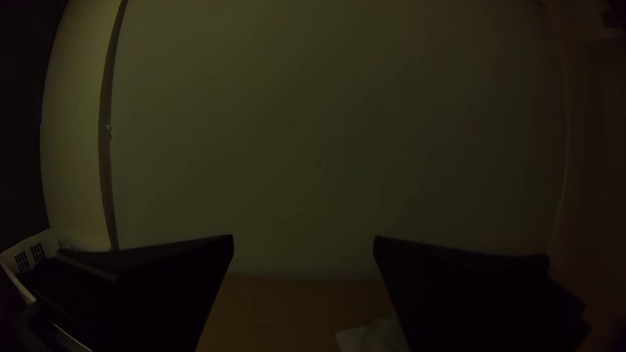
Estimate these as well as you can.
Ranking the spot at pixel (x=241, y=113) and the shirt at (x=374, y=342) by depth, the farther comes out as the spot at pixel (x=241, y=113).
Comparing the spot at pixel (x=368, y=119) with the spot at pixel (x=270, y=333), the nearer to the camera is the spot at pixel (x=270, y=333).
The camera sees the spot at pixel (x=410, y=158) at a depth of 23.2 in.
